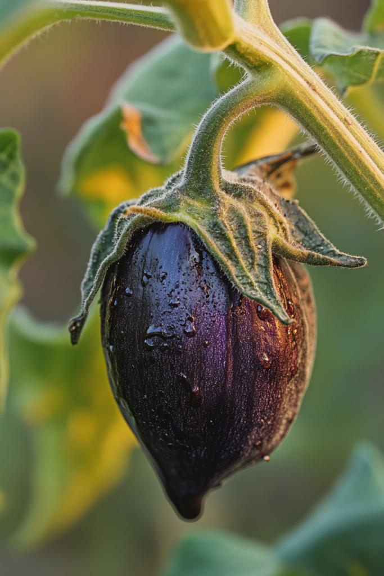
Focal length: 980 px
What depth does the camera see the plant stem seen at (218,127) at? about 259 mm
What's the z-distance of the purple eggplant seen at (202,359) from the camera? about 266 mm
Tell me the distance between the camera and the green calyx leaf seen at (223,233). about 266 mm
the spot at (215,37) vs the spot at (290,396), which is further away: the spot at (290,396)
